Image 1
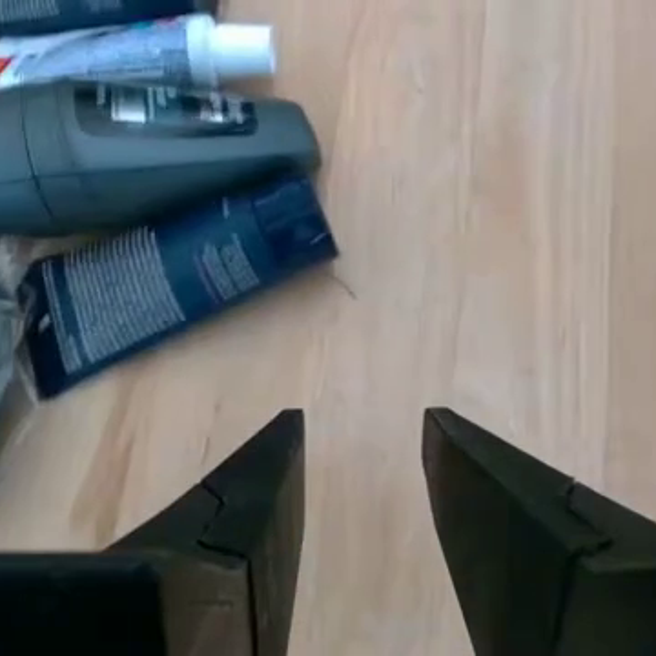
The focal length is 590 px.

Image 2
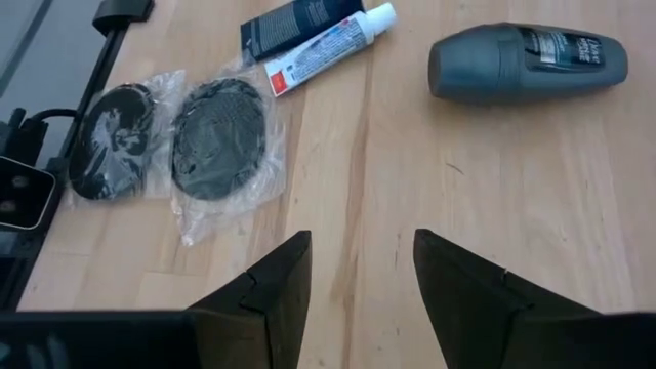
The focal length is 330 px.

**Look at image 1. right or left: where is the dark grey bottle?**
left

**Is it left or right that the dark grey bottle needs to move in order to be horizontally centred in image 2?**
left

